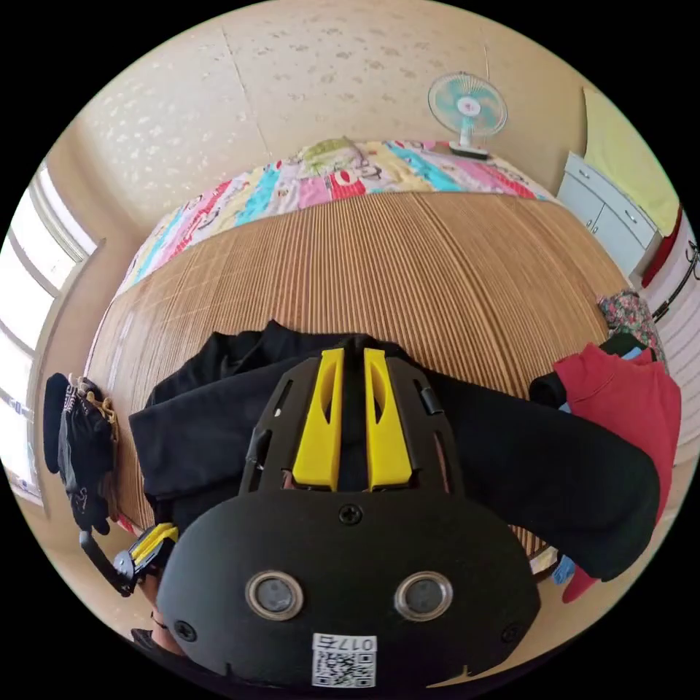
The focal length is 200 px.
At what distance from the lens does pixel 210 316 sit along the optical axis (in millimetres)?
405

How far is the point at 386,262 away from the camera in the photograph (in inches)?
15.33

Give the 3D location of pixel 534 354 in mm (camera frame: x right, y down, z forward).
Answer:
(321, -6, 269)

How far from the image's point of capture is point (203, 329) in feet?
1.287

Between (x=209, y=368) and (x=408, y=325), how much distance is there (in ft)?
1.178

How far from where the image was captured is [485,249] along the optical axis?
37.6cm

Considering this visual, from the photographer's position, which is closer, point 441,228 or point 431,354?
point 431,354

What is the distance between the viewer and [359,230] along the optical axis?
0.449 m

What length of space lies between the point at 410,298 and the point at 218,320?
40.5 centimetres

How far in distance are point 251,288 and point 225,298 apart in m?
0.073

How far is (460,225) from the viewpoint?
41.9 centimetres

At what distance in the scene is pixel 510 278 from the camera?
33.6 cm

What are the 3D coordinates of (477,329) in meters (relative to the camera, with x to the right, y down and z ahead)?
(0.215, -0.049, 0.304)

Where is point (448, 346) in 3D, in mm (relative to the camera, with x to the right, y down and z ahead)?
(153, -18, 297)

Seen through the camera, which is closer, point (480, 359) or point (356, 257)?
point (480, 359)

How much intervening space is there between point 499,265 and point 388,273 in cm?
25.7

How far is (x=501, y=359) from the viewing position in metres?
0.277

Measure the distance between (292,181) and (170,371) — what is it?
0.928 meters

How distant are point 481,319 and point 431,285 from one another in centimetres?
11.1

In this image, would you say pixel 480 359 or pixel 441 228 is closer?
pixel 480 359

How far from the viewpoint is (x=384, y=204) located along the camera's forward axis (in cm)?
48.9
